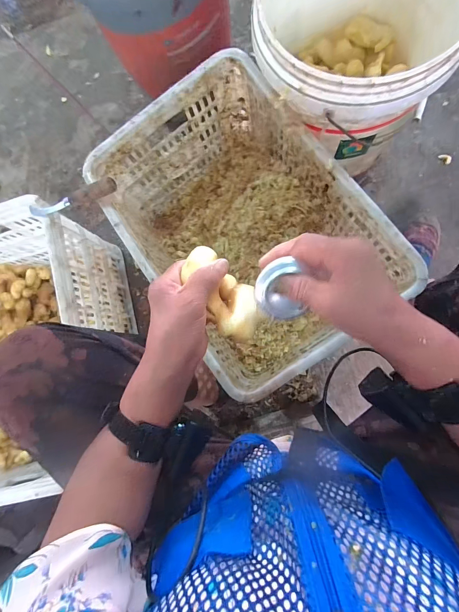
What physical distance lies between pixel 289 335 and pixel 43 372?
47.9cm

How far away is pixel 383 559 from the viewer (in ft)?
0.675

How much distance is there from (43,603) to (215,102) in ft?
2.387

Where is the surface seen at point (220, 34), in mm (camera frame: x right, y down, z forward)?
(-19, -586, 626)

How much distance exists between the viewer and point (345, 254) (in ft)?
0.792

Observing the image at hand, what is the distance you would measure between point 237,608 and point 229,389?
27.2 cm

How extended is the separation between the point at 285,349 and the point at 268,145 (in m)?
0.441

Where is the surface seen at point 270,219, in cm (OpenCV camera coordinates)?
(9.0, -18.9, 63.2)

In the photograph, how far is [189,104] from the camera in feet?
1.770

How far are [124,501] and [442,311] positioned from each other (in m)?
0.481

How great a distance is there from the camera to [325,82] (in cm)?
38.6

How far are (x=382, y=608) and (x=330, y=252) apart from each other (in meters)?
0.239

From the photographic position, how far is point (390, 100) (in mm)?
397

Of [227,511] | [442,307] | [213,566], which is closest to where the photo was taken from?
[213,566]

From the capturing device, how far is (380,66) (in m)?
0.544

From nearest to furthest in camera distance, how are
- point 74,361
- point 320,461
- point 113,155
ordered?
1. point 74,361
2. point 320,461
3. point 113,155

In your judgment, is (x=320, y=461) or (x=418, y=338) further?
(x=320, y=461)

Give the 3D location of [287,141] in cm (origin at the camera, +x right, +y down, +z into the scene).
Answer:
(10.4, -29.5, 52.1)

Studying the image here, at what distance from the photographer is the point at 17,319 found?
0.745m

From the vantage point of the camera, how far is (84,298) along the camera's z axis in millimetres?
601

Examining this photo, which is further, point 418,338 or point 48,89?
point 48,89

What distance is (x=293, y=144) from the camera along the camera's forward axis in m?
0.508
